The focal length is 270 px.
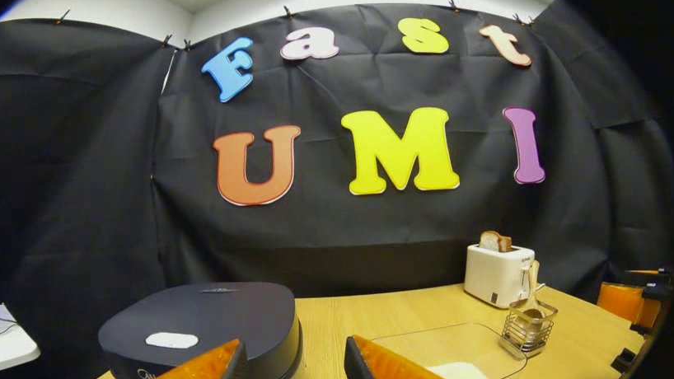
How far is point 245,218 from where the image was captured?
0.794m

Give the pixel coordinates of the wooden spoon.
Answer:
(532,278)

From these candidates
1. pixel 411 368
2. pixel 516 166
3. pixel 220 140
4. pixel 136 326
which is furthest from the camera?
pixel 220 140

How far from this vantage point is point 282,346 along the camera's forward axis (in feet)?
0.527

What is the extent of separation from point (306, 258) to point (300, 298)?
0.484 feet

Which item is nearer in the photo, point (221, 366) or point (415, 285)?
point (221, 366)

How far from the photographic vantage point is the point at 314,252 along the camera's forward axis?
77.0cm

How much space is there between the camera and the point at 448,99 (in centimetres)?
76.9

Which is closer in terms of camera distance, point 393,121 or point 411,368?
point 411,368

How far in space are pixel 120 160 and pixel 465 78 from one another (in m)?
1.256

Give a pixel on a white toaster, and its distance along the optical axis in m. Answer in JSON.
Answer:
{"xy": [499, 274], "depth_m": 0.518}

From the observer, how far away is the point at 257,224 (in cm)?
78.9

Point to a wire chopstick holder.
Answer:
(528, 329)

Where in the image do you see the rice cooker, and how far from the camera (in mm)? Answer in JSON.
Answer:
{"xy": [219, 318], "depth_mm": 197}

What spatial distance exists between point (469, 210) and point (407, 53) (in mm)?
648

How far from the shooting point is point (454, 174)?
0.753m

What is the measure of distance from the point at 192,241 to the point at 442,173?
0.879m

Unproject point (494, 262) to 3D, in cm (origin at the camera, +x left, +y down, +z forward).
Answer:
(-40.7, 18.5, 54.9)

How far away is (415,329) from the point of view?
1.519ft

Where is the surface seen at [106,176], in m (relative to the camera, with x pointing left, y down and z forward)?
(0.772, -0.093, 0.636)

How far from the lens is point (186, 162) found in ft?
2.779
